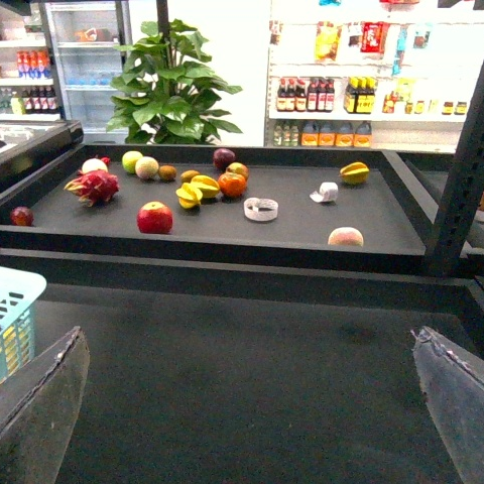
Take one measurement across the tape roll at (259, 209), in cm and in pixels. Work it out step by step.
True size ≈ 9.4 cm
Edge pixels: (244, 209), (277, 209)
Size in pixels = 277 - 244 = 33 px
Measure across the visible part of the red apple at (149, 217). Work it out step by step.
True size ≈ 8.9 cm
Edge pixels: (137, 217), (171, 217)
Size in pixels = 171 - 137 = 34 px
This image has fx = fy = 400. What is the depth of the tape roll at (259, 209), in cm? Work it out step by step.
Distance from the camera = focal length · true size / size in pixels = 400 · 9.4 / 33 = 113.9 cm
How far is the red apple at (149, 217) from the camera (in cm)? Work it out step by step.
Distance from the camera = focal length · true size / size in pixels = 400 · 8.9 / 34 = 104.7 cm
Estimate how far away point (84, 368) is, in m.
0.098
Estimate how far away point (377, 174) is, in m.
1.390
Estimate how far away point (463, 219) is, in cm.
71.6
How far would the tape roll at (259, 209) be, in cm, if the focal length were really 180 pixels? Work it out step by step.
Distance from the camera = focal length · true size / size in pixels = 180 · 9.4 / 33 = 51.3 cm
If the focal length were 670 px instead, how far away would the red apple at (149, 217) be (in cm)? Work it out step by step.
Distance from the camera = focal length · true size / size in pixels = 670 · 8.9 / 34 = 175.4 cm
